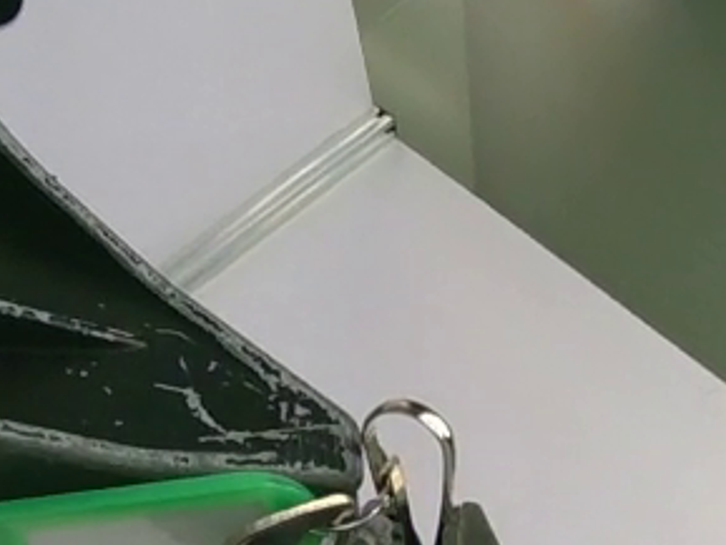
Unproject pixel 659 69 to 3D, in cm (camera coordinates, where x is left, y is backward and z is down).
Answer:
(-39.2, -130.4, -26.6)

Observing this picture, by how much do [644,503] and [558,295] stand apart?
226 millimetres

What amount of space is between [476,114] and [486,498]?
0.678 m

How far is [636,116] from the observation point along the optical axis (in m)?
1.276

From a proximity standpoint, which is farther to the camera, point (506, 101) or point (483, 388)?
point (506, 101)

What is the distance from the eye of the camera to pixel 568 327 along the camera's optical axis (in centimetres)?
90.3

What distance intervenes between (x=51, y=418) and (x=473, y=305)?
0.816 m

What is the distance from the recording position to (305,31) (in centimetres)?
94.2

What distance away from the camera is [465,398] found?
2.856ft

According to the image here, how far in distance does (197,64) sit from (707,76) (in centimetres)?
71.8

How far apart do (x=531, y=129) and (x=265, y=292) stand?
1.670 ft

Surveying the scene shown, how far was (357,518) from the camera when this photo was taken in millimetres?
127

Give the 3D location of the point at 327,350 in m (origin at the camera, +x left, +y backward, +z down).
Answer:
(0.032, -0.921, 0.074)

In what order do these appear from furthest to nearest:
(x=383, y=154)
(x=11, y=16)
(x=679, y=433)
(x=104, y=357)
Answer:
(x=383, y=154) → (x=679, y=433) → (x=11, y=16) → (x=104, y=357)

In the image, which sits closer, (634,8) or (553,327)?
(553,327)

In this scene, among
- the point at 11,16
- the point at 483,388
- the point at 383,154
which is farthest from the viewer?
the point at 383,154

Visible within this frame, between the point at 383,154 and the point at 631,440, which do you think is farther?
the point at 383,154

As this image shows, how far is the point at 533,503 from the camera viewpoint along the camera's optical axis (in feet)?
2.622

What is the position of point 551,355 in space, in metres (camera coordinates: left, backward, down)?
(-0.174, -0.887, 0.076)

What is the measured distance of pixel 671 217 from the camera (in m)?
1.188

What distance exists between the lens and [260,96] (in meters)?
0.945

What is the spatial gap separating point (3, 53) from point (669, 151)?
0.811 meters

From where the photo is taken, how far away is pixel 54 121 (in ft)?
2.641
